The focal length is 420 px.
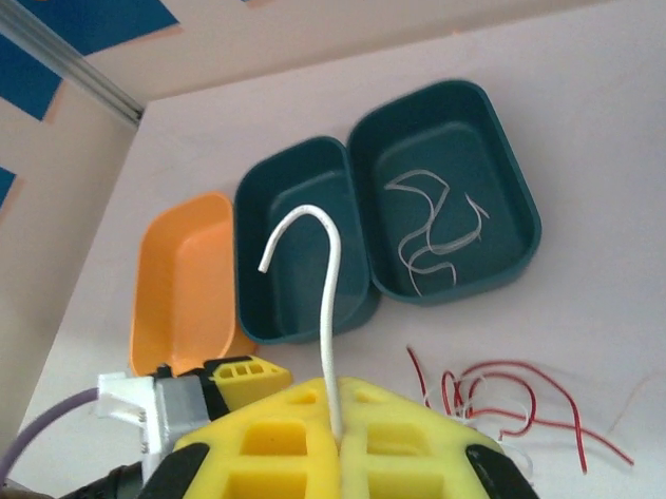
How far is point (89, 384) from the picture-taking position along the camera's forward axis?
61.8 centimetres

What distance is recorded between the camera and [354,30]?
1.993 ft

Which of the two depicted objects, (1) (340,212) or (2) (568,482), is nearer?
(2) (568,482)

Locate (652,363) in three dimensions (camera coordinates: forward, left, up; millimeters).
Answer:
(343, -266, -95)

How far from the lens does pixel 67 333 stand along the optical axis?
682 mm

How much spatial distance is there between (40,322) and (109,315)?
18.5 cm

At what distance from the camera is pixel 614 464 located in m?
0.329

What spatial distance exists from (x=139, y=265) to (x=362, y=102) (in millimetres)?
386

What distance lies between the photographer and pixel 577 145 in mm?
437

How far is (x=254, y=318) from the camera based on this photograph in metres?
0.481

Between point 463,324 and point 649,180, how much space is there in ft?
0.734

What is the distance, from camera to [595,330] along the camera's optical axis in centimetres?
36.9

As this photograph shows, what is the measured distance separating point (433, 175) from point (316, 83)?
276mm

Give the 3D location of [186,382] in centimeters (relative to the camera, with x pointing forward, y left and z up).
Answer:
(23.8, 8.5, -7.7)

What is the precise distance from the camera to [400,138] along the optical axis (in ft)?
1.712

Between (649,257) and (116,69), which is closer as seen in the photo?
(649,257)

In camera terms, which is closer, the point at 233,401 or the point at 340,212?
the point at 233,401
